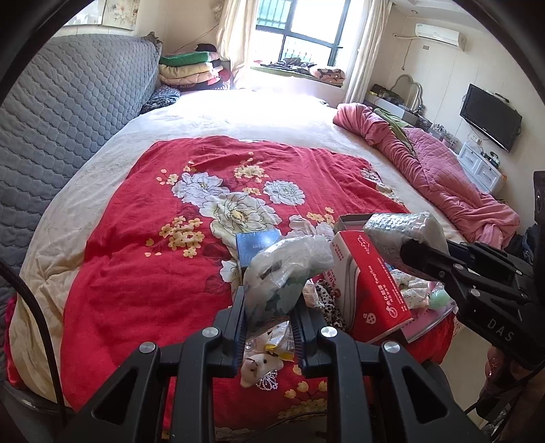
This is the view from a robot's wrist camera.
Q1. At what distance from the camera does the red floral bedspread at pixel (129, 259) appear, in centimeters? No need to be exact. Tell me briefly.
A1. Somewhere near 32 centimeters.

Q2. How far is point (387, 166) from where the picture was taken, in centimeters? No need to be exact. Tell me briefly.
A2. Around 85 centimeters.

Q3. Depth reading at point (289, 299), in centimeters? No need to be exact. Tell me briefly.
A3. It's 9 centimeters away.

